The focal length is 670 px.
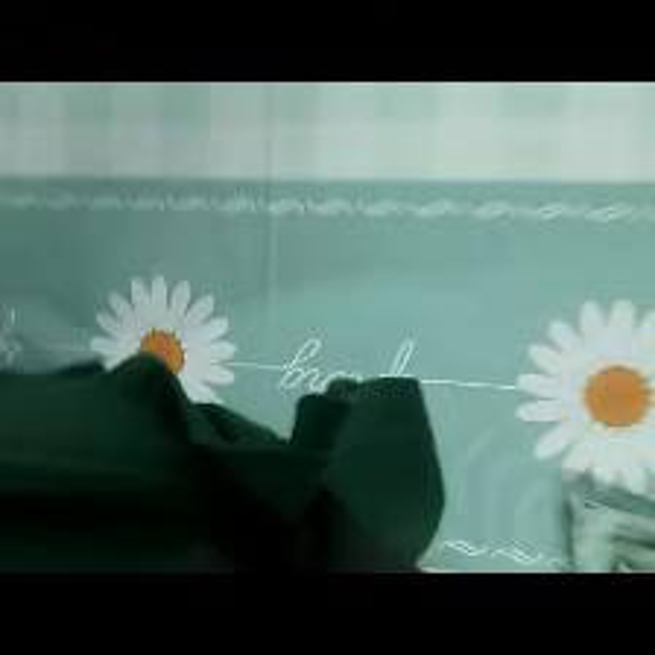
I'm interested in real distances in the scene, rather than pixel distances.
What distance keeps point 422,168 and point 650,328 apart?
17.3 centimetres

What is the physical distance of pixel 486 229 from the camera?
1.422ft

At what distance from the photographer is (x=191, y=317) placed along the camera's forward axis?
0.494 meters

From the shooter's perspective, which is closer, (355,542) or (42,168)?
(355,542)

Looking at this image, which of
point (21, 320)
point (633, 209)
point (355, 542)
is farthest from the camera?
point (21, 320)

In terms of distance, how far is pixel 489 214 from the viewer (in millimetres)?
432

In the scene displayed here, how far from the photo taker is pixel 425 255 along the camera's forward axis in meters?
0.445

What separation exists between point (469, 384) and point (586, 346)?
75 millimetres

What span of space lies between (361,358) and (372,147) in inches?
5.58

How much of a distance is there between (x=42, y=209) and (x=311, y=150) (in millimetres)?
214

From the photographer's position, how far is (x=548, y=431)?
0.432 meters

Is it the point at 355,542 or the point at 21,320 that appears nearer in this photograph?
the point at 355,542

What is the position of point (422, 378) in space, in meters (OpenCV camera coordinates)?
(0.093, 0.009, 0.451)

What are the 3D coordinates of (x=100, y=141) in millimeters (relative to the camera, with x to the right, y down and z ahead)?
(-135, -165, 496)

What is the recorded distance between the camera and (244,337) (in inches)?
19.07

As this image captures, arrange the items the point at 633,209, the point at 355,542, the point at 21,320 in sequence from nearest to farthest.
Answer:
the point at 355,542 → the point at 633,209 → the point at 21,320

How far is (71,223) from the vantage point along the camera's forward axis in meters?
0.510

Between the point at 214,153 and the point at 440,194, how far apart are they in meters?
0.160

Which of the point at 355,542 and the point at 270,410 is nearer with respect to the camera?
the point at 355,542

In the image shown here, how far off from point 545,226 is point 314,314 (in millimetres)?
159

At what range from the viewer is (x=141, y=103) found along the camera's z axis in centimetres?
48.5

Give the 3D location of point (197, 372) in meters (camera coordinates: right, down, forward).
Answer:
(-0.064, 0.006, 0.497)

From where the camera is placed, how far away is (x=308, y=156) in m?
0.460
